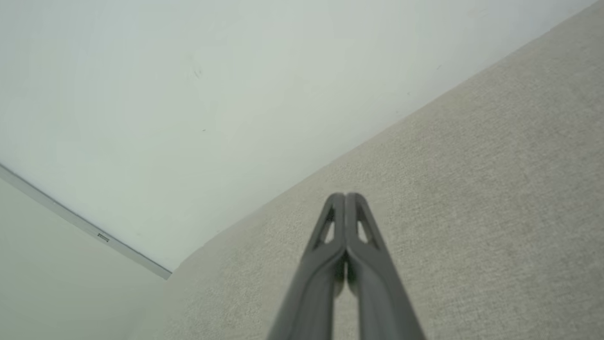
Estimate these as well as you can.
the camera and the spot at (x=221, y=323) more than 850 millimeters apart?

No.

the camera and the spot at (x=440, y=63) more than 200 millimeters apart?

Yes.

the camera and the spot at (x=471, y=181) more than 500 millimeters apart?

No.

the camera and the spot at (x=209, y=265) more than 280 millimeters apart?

Yes.

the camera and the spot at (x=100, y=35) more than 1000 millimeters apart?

No.

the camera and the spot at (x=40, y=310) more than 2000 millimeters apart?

No.

